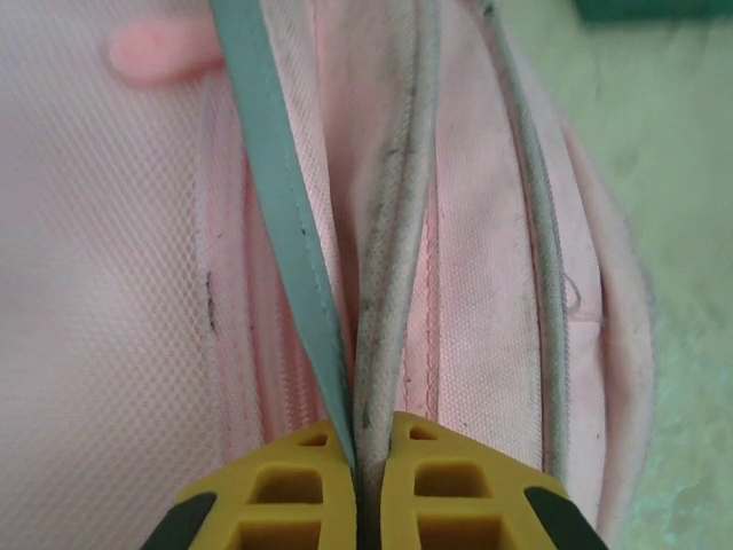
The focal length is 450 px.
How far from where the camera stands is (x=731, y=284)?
10.23 inches

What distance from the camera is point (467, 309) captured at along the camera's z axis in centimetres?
11.9

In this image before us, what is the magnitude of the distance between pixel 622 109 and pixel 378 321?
27.6 cm

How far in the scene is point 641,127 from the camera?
276 millimetres

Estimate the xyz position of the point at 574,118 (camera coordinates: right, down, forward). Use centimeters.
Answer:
(12.7, -9.4, 26.7)

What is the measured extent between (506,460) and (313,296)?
42 millimetres

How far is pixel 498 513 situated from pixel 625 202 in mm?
253

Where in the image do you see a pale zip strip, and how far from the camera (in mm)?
(388,287), 82 mm

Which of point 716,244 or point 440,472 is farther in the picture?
point 716,244

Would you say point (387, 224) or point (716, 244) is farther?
point (716, 244)

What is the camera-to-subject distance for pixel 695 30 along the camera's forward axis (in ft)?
1.014

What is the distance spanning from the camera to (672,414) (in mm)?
230

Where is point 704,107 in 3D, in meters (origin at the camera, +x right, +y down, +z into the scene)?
(0.225, -0.110, 0.292)

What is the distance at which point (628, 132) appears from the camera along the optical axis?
27.3 centimetres

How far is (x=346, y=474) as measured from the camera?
0.221 feet

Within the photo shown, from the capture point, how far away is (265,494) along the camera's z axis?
7.0 centimetres

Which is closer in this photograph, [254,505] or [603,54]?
[254,505]
